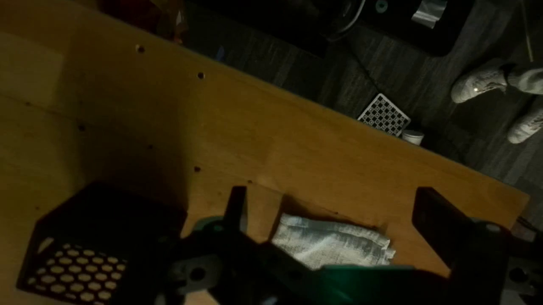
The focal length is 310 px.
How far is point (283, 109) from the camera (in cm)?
43.5
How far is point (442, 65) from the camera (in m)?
1.392
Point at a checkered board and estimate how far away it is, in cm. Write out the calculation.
Location: (382, 115)
Opposite edges: (368, 105), (400, 133)
Apparent size = sqrt((400 - 368)^2 + (133 - 105)^2) = 43 px
Actual size ≈ 20.6 cm
Depth = focal length * actual size / apparent size = 310 * 20.6 / 43 = 148.5 cm
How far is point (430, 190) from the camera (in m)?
0.149
